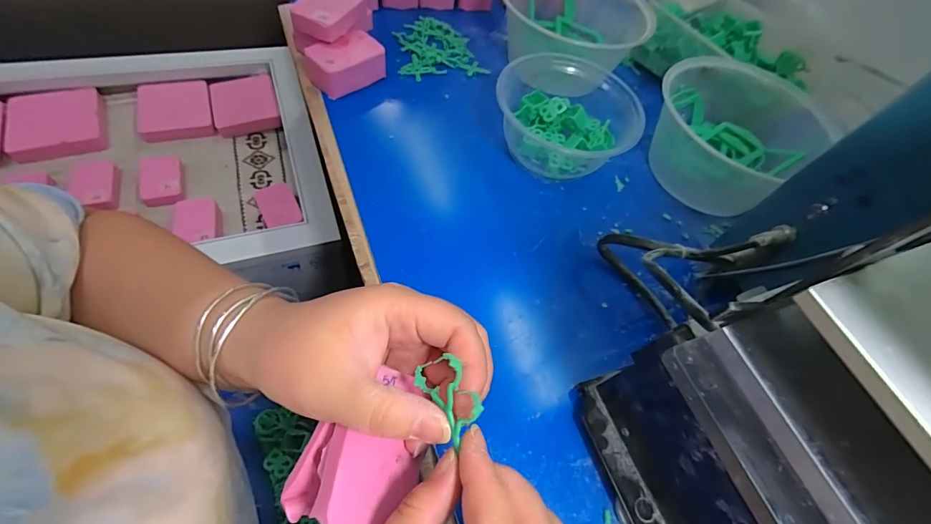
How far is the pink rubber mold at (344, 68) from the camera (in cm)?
40.7
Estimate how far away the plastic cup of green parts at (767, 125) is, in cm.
41.0
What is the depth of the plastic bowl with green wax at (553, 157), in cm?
38.4
